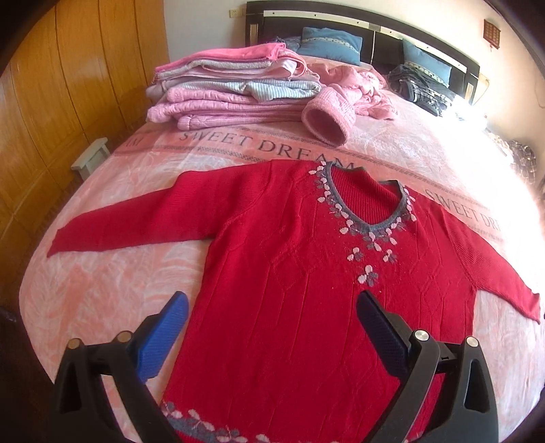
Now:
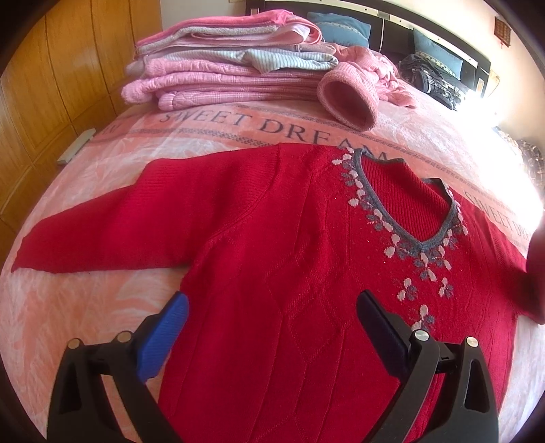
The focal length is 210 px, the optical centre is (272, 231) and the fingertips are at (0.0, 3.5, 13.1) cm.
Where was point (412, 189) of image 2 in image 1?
[369, 189]
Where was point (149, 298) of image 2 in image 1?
[187, 258]
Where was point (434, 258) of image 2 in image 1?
[381, 236]
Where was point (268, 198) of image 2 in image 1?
[264, 197]
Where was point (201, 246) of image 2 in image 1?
[222, 226]
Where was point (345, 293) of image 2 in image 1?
[310, 253]
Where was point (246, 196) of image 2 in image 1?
[250, 196]
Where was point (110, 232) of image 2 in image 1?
[156, 219]
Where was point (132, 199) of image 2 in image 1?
[170, 198]
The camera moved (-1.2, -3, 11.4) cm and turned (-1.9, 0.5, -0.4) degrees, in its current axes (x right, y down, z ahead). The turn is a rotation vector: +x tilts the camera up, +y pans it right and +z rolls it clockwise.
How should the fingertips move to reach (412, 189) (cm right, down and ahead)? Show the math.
Match in image 1: (369, 189)
Lens distortion: too large to triangulate
Depth by eye: about 22.2 cm
Right of the camera: about 18.1 cm
Down from the camera: about -5.4 cm
From the fingertips = (right, down, depth) - fingertips = (18.1, -5.4, 22.2) - (0.0, 3.5, 13.1) = (18.1, -8.9, 9.1) cm
Between the fingers? no
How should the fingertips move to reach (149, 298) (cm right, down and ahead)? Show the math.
Match in image 1: (187, 258)
Lens distortion: too large to triangulate
Depth by eye: about 15.0 cm
Right of the camera: about -10.5 cm
Down from the camera: about 5.6 cm
From the fingertips = (right, down, depth) - fingertips = (-10.5, 5.6, 15.0) - (0.0, 3.5, 13.1) = (-10.5, 2.1, 1.9) cm
Between the fingers? no
